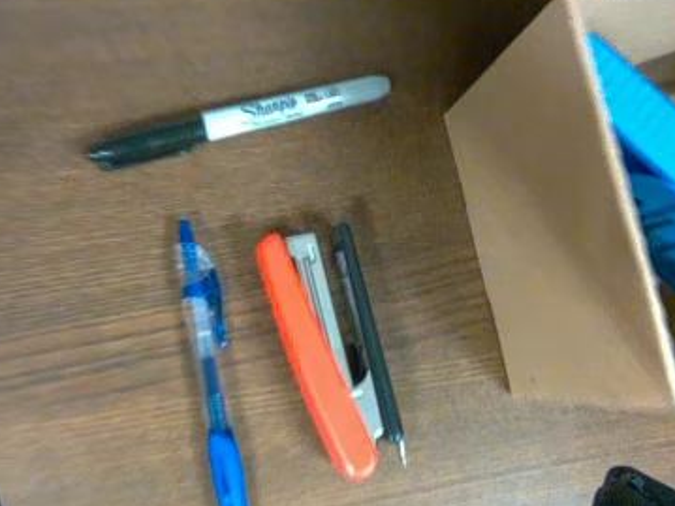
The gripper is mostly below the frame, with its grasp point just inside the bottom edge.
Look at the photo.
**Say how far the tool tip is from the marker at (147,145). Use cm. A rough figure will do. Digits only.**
20

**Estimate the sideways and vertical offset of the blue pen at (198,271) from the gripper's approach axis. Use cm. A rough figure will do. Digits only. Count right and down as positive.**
(-4, 4)

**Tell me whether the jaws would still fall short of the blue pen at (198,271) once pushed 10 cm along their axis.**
Yes.

